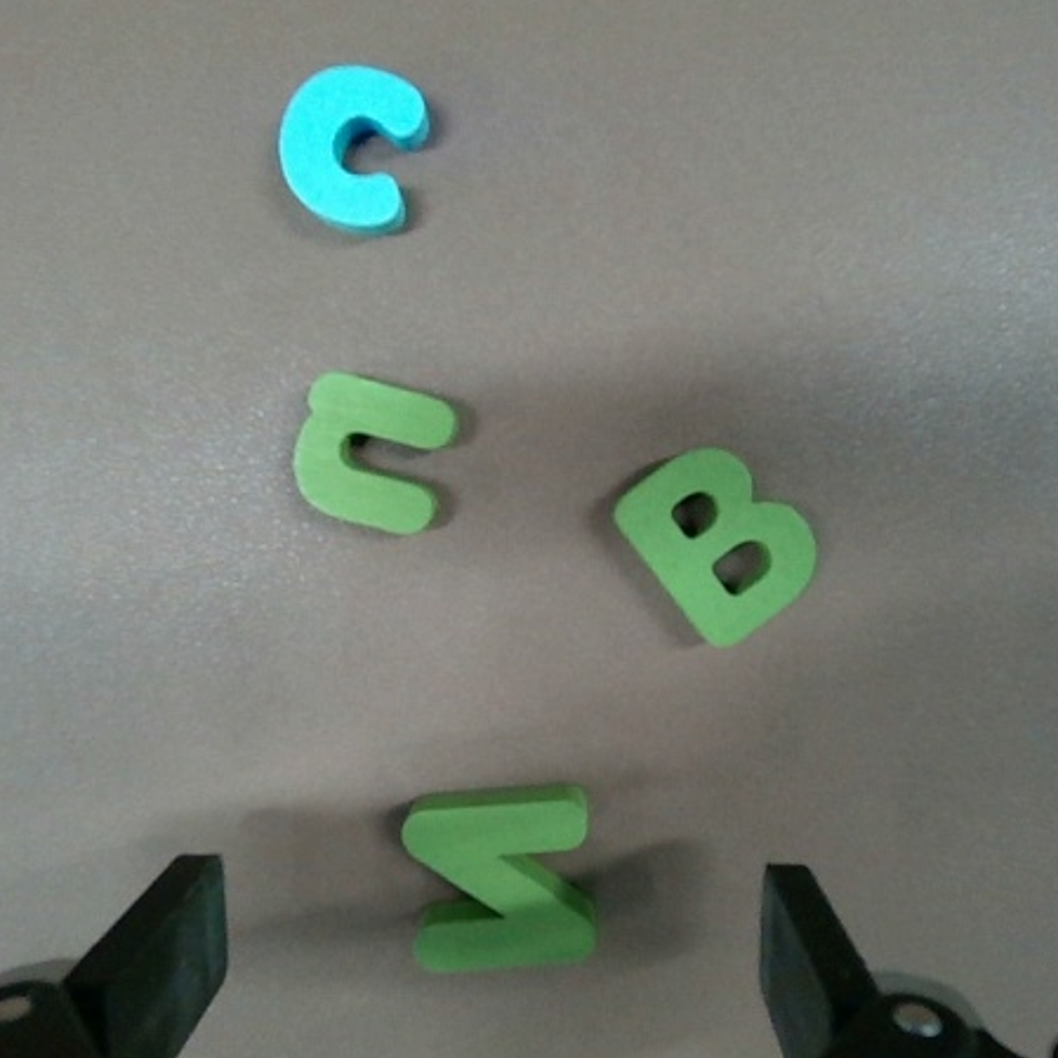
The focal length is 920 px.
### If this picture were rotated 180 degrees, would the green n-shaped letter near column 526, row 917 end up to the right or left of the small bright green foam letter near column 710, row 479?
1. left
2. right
2.

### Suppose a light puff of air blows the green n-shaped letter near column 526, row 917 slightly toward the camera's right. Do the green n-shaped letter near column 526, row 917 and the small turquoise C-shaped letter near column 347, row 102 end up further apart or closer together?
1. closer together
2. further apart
2.

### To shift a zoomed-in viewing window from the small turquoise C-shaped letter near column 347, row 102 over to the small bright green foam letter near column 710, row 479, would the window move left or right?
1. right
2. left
1.

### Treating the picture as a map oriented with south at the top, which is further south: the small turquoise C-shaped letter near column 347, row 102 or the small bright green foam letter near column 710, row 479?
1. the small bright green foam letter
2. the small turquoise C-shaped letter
2.

